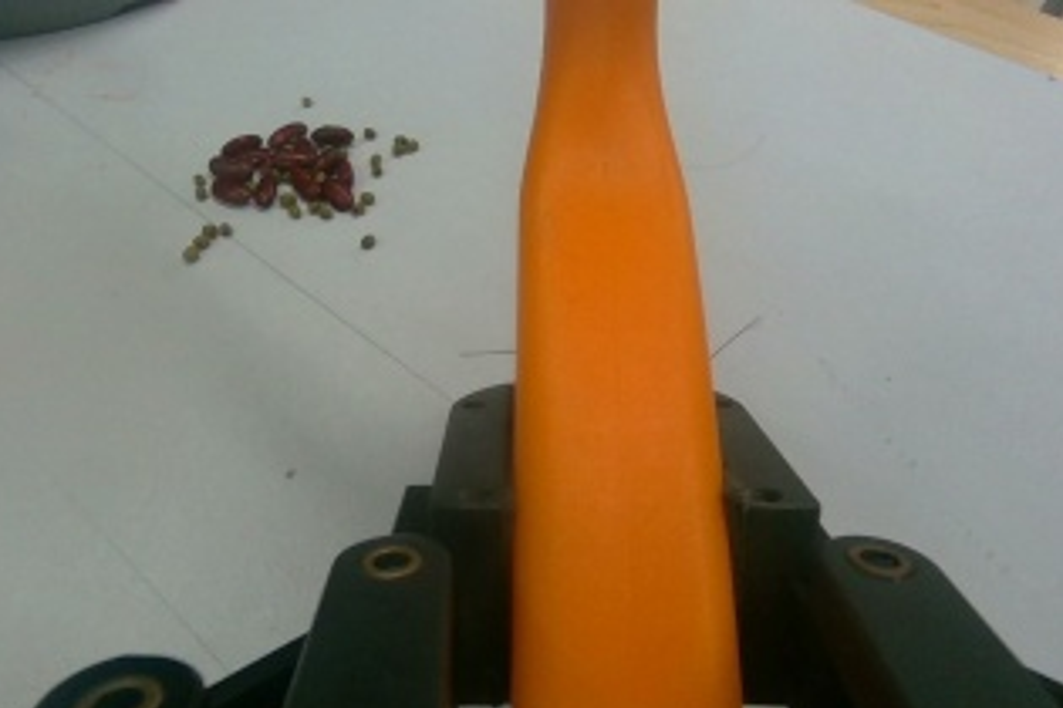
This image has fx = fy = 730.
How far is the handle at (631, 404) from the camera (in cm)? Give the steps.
True size ≈ 2.4 cm
Endpoints: (515, 408), (714, 402)
Size in the image = sqrt((714 - 515)^2 + (408 - 402)^2) = 199 px
Distance from the camera = focal length * true size / size in the image = 730 * 2.4 / 199 = 8.8 cm
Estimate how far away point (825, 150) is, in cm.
29.4
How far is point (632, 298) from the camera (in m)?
0.09
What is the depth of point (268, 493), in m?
0.20
